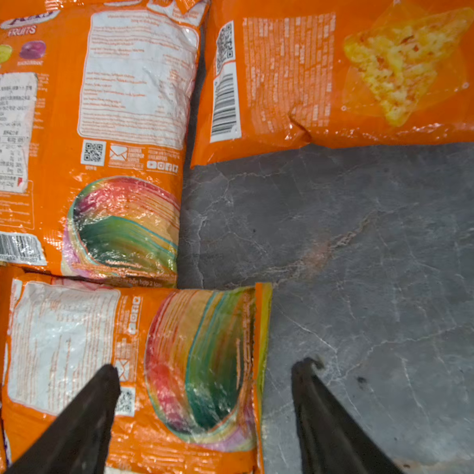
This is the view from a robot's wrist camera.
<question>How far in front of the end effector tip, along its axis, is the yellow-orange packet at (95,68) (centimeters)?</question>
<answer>About 9.5 cm.</answer>
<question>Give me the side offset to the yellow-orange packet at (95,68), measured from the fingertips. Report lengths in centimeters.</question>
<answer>I'd say 5.2 cm to the left.</answer>
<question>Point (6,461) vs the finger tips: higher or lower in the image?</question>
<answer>Point (6,461) is lower in the image.</answer>
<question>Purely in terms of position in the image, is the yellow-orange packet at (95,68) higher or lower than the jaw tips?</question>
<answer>In the image, the yellow-orange packet at (95,68) appears higher than the jaw tips.</answer>
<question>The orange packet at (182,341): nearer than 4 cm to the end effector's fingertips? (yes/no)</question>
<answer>Yes</answer>
